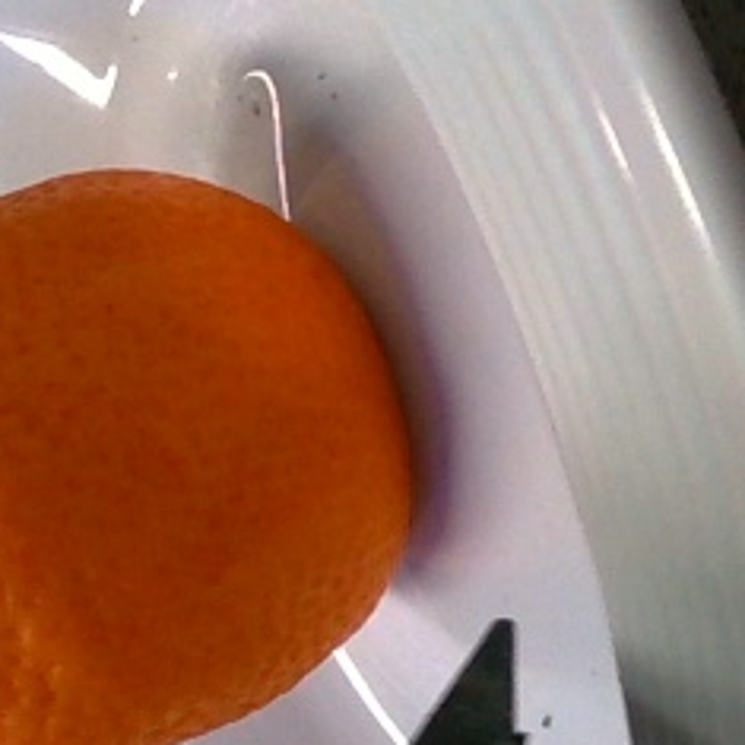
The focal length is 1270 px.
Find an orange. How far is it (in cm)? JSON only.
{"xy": [80, 435], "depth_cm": 12.4}
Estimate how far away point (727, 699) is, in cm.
6.8
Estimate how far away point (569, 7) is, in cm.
6.0
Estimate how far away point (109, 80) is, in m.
0.18
